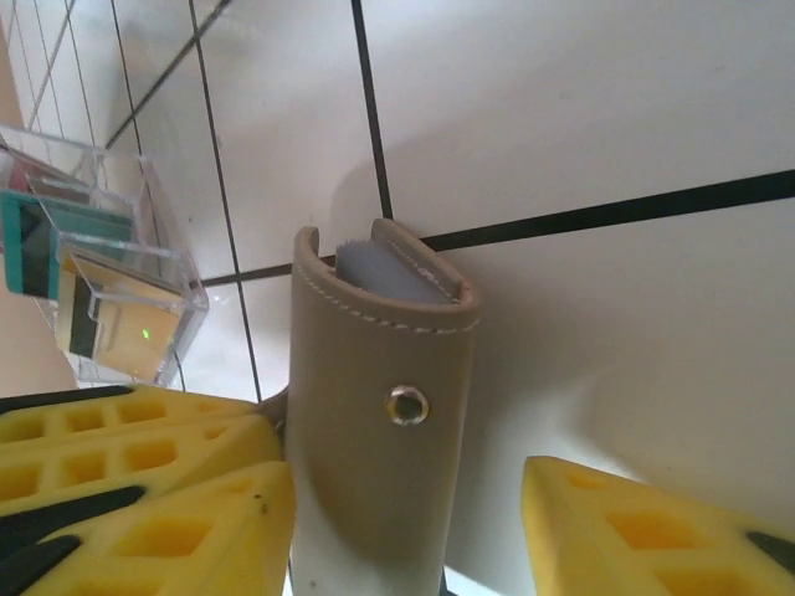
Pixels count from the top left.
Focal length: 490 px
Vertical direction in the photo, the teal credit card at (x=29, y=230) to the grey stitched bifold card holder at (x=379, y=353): down.
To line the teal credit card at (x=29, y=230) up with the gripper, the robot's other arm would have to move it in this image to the right.
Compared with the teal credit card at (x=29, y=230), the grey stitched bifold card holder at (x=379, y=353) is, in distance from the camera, closer.
